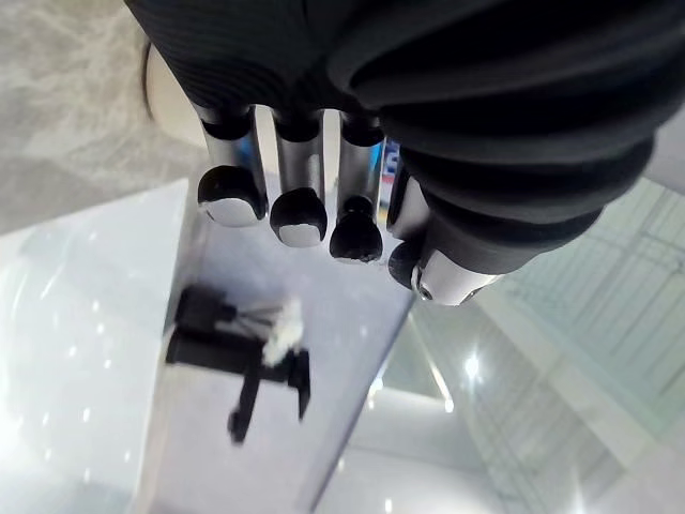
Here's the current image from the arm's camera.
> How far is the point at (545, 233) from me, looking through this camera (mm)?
67 mm
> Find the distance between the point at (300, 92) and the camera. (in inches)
3.1 in
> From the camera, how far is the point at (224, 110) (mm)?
90 mm
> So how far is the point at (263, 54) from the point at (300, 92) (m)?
0.013 m
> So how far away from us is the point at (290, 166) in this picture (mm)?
117 mm
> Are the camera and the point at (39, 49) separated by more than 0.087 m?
yes
